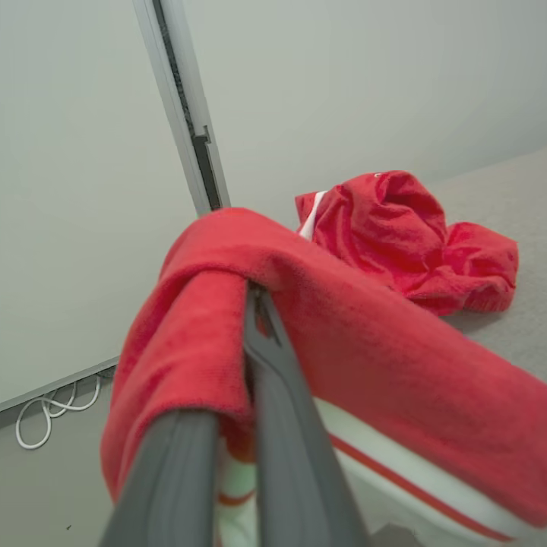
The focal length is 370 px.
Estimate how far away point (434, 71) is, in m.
0.805
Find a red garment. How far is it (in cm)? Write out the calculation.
Position in the image: (447, 264)
Endpoints: (330, 190), (512, 296)
Span in pixels = sqrt((512 - 330)**2 + (296 - 190)**2) = 211 px
Physical span ~ 16.1 cm
Depth = focal length * physical span / span in pixels = 370 * 16.1 / 211 = 28.2 cm
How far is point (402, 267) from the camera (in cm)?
28.6
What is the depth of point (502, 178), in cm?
52.5
